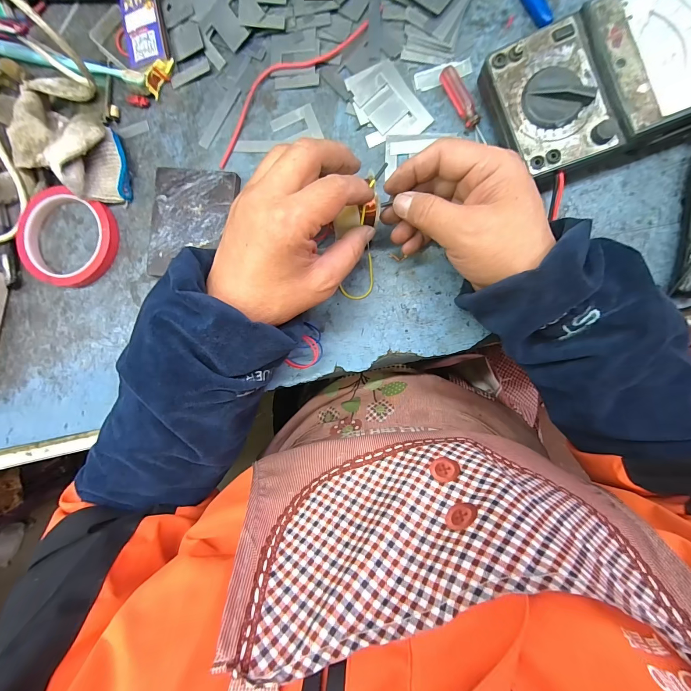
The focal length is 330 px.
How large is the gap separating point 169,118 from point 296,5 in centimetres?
16.3

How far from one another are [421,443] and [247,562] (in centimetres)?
12.3

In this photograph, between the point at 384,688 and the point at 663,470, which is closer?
the point at 384,688

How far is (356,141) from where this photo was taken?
12.41 inches

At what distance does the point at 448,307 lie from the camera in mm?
306

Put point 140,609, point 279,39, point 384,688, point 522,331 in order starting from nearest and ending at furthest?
point 384,688 → point 140,609 → point 522,331 → point 279,39

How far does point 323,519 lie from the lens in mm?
193

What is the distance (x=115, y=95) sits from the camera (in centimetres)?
33.2

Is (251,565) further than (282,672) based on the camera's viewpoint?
Yes

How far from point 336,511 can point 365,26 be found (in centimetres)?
41.4

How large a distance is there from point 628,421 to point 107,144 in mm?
516

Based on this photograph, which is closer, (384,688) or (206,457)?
(384,688)

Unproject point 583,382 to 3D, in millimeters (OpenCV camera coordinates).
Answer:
(168, 26, 230)

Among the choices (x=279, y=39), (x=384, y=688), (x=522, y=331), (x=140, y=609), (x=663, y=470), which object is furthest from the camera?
(x=279, y=39)

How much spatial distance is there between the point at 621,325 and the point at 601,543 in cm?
13.3

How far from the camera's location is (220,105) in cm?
32.6

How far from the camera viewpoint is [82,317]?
0.34 meters

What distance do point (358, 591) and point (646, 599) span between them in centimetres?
13.7

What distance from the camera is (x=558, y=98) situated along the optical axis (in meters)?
0.26

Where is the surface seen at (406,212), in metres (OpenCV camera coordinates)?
(0.047, -0.101, 0.248)

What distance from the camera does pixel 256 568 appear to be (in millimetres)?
175

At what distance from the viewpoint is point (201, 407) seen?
0.783ft

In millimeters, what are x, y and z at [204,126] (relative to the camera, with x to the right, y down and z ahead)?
(-142, -221, 328)
